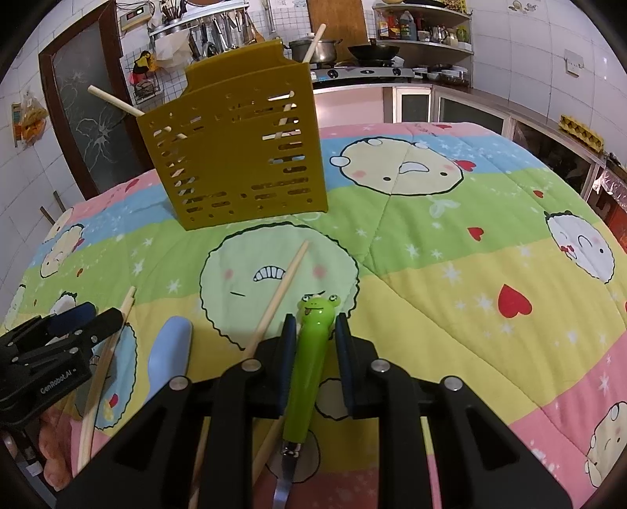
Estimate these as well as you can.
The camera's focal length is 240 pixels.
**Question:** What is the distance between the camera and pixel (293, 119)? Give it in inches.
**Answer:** 6.3 inches

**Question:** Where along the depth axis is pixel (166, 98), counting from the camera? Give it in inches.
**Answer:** 40.2 inches

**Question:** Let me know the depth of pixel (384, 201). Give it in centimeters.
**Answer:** 20.7 centimeters

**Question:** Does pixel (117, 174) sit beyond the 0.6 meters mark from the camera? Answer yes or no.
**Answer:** yes

